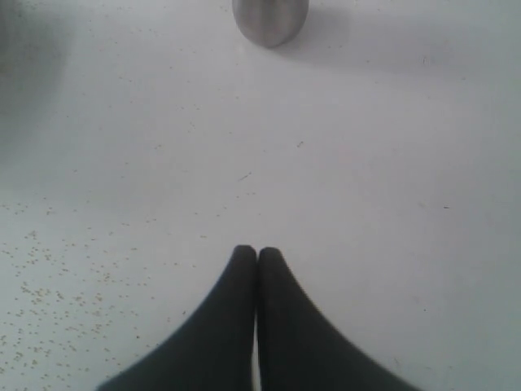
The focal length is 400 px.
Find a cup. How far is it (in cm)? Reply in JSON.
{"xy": [270, 18], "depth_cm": 37.4}
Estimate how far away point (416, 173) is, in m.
0.37
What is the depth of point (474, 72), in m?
0.41
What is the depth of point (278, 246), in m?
0.35
